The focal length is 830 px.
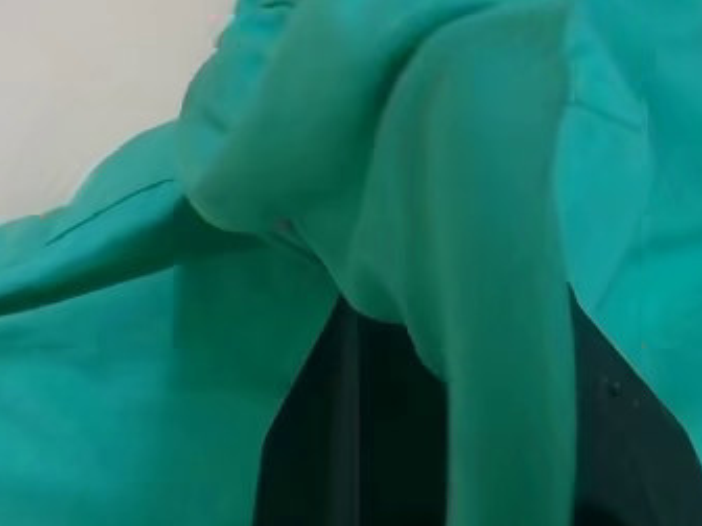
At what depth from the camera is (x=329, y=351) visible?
7.1 centimetres

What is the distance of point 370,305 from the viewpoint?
2.80 inches

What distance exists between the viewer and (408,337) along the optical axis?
0.228ft

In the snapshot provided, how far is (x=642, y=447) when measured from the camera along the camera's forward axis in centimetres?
6.7

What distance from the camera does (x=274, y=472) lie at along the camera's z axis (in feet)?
0.222

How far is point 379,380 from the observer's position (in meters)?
0.068
